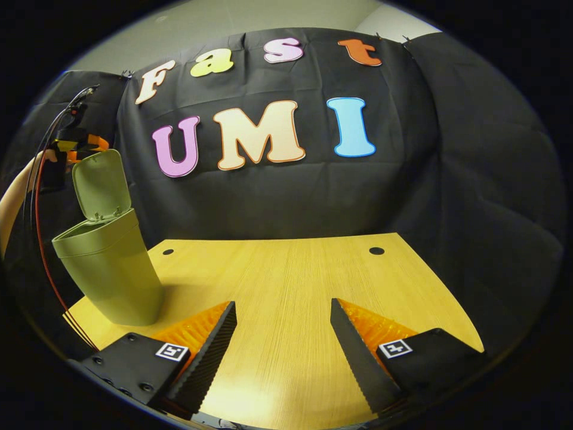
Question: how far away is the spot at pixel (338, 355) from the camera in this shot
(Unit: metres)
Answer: 0.241

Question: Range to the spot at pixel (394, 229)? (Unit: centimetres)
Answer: 74.0

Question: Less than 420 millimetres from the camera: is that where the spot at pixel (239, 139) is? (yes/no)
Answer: no

